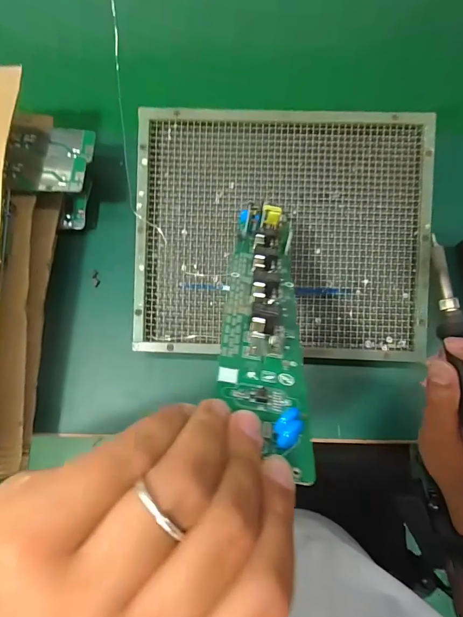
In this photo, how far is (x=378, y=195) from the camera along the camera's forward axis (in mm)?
364

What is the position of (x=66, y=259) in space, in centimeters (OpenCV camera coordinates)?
(-19.6, -5.9, 42.0)

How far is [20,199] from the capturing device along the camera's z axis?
0.37m

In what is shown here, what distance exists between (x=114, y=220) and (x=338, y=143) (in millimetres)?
275

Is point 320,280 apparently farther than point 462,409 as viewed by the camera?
Yes

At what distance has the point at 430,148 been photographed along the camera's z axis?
352 mm

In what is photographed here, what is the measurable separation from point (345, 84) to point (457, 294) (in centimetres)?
64.4

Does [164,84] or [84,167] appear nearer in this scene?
[84,167]

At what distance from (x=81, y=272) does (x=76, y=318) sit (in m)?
0.06

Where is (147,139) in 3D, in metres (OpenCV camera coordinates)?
(-0.088, -0.175, 0.367)

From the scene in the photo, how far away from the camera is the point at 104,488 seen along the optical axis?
10.7 centimetres

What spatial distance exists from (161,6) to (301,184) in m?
0.71

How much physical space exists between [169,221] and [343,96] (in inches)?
27.00

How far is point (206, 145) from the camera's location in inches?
14.52

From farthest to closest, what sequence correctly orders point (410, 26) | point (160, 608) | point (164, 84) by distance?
point (164, 84) → point (410, 26) → point (160, 608)

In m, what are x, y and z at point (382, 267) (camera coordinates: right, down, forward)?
(0.156, -0.042, 0.365)

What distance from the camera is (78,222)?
42.0 centimetres

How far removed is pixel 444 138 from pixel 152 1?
67.6 centimetres

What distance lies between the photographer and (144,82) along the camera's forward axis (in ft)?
2.73

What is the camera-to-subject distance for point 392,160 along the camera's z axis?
363mm

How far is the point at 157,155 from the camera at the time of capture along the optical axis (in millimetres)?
371

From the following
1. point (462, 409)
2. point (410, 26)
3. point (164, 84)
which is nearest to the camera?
point (462, 409)

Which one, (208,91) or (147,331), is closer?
(147,331)
